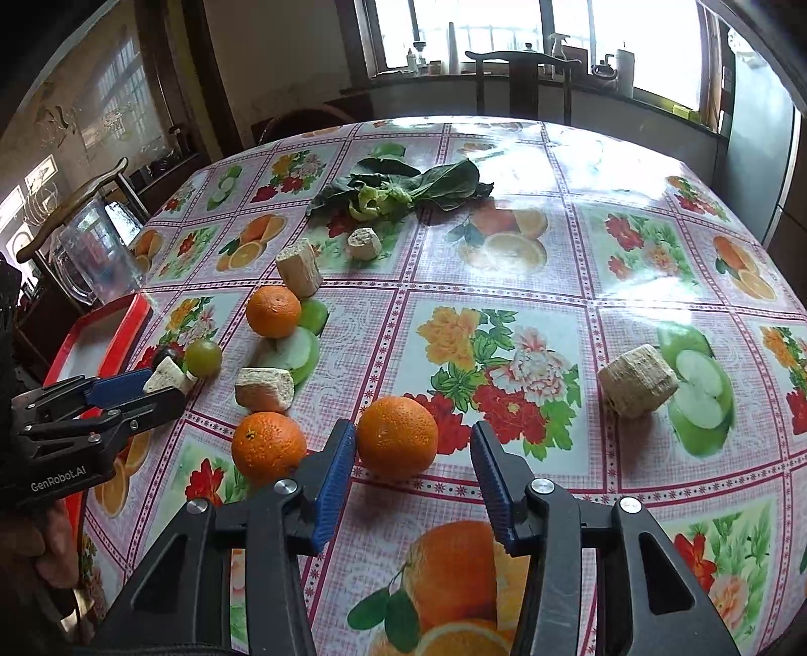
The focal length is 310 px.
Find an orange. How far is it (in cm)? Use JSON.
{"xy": [396, 431], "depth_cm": 11.3}
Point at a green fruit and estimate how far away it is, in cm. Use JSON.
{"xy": [203, 353], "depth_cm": 16.9}
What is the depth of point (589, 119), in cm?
88.3
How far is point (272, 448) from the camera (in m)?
0.115
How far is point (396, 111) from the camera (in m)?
1.172
